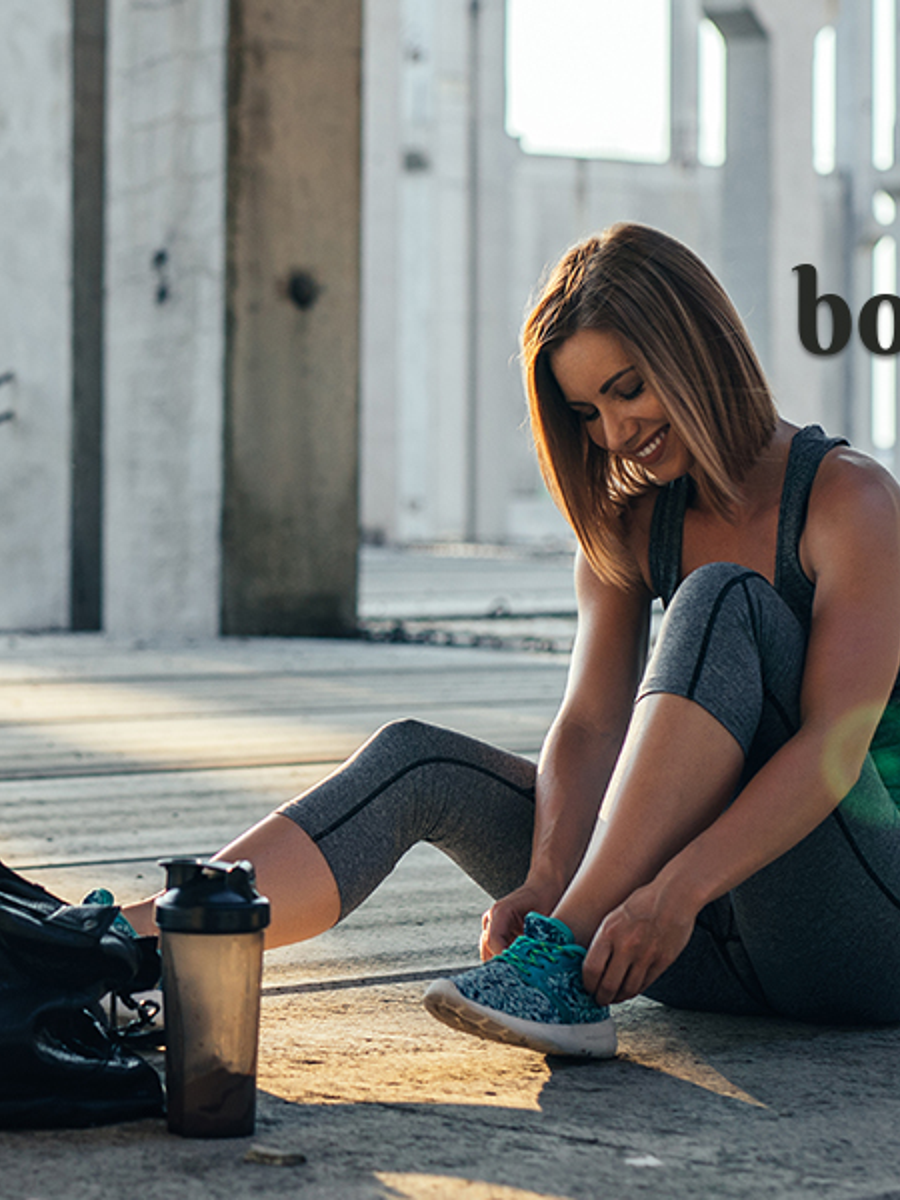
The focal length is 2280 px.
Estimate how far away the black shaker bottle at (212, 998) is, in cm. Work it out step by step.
Edge pixels: (212, 861), (212, 1137)
Physical span ~ 23.5 cm
Span in the image = 1137 - 861 = 276 px
Depth = focal length * physical span / span in the image = 2280 * 23.5 / 276 = 194.1 cm
